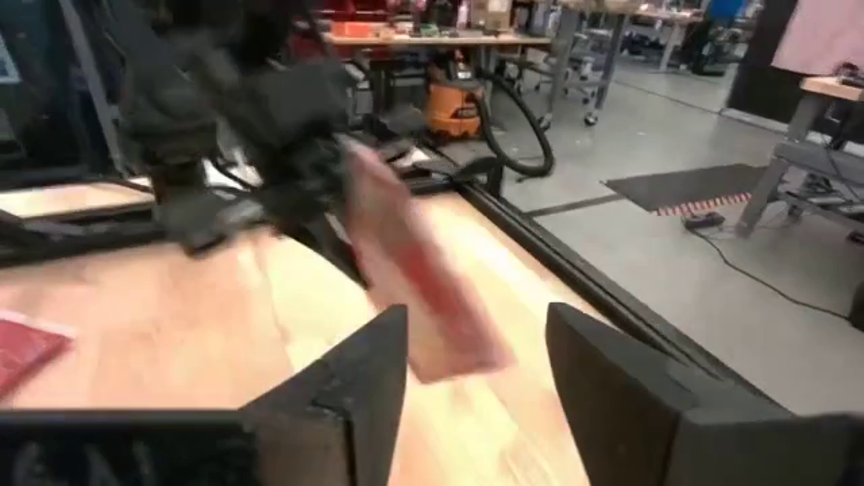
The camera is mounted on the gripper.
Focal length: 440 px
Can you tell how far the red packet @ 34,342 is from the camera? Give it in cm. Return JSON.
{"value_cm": 34.3}

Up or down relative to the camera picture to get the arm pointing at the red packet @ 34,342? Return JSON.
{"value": "down"}

